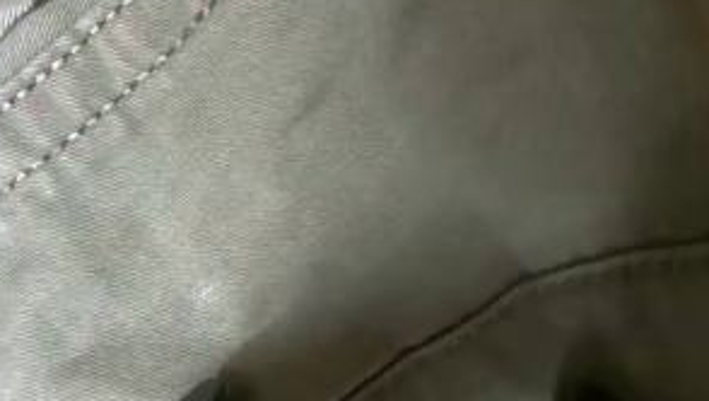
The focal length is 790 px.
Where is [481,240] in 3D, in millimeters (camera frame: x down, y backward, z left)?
(5, -97, -16)

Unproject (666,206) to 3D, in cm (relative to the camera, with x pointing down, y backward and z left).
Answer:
(0.1, -8.8, -3.6)

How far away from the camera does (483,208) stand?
0.095 metres

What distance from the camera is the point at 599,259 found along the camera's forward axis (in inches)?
3.64

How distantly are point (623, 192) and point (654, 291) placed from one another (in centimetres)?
1.2

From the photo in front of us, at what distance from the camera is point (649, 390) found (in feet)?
0.296

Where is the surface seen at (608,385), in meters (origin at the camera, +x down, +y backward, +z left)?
(0.022, -0.092, -0.030)

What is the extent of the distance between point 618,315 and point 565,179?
17 mm

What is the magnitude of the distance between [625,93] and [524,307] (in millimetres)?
29

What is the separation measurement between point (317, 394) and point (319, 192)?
0.026m

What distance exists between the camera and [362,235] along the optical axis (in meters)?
0.100

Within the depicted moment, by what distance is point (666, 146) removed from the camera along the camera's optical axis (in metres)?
0.086

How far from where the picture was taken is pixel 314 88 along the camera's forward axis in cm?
9.8

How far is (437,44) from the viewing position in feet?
0.301

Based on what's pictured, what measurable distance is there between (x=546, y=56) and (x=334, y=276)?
38 mm

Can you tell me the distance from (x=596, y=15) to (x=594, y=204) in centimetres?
2.2

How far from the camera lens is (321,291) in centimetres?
10.2

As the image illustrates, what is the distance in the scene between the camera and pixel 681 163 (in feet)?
0.282
